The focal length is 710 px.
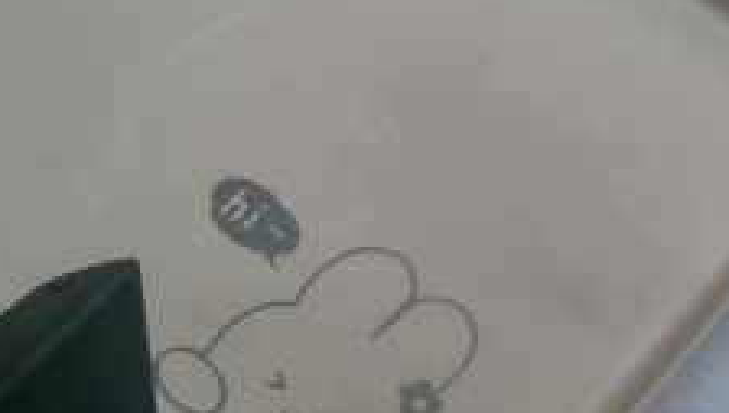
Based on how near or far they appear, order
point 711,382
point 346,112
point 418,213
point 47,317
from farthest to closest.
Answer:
point 346,112
point 418,213
point 711,382
point 47,317

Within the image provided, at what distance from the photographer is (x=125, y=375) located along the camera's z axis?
87 mm

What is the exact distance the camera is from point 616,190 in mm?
211

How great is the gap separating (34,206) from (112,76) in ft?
0.170

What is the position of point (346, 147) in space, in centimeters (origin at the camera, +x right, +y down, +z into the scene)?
(-0.5, -1.8, 22.1)

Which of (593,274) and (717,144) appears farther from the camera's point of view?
(717,144)

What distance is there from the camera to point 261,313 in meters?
0.191

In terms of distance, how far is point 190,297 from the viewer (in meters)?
0.194

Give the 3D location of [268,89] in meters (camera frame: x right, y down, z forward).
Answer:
(-0.031, -0.038, 0.234)

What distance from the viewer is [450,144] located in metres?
0.221

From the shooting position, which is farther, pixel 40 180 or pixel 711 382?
pixel 40 180

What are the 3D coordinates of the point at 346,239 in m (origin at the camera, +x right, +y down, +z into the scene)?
(-0.005, 0.009, 0.203)

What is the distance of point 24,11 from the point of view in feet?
0.834

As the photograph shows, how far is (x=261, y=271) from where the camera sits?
0.198 m

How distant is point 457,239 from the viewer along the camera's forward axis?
7.98 inches

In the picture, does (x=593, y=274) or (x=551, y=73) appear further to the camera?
(x=551, y=73)

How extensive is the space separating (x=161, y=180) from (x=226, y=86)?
4.0 centimetres

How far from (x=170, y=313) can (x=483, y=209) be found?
93 millimetres

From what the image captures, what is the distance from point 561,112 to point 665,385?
3.79 inches

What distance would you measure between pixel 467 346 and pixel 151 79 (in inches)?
5.28

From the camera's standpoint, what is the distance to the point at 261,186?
21.3 cm

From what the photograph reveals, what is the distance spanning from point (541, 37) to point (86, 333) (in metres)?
0.204

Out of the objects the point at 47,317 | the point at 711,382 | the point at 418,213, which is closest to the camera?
the point at 47,317
